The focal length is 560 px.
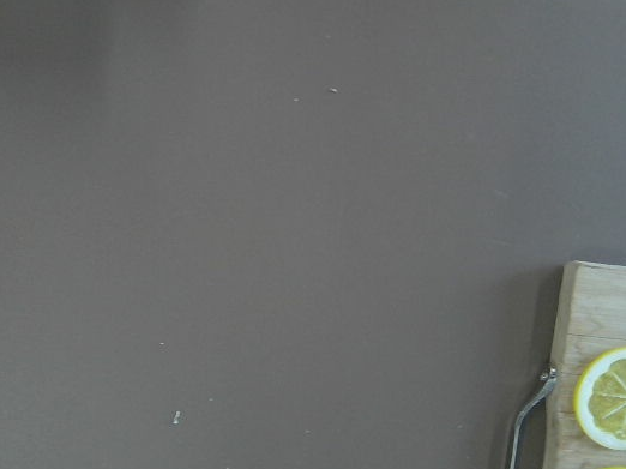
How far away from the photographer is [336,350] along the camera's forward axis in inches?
12.75

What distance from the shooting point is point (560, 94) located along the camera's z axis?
321 mm

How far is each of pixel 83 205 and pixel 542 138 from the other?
0.266 m

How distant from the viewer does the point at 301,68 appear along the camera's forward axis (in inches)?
12.54

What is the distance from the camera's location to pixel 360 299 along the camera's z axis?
323 mm

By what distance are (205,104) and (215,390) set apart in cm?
16.4

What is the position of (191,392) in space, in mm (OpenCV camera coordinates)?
(-71, 92, 323)

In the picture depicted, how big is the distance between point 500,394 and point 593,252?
10.0 centimetres

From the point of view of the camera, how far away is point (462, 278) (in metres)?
0.324

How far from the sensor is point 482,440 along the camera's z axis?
1.073 feet

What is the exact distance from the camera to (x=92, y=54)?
316 millimetres

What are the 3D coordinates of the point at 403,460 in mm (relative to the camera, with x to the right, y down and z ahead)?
(54, 134, 327)

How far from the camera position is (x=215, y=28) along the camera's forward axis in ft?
1.040

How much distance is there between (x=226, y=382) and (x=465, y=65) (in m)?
0.229

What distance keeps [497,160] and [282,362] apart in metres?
0.172

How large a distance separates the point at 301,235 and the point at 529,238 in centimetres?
13.3

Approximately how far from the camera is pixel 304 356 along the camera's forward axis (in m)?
0.324

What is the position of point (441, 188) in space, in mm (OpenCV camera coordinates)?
(75, -26, 322)
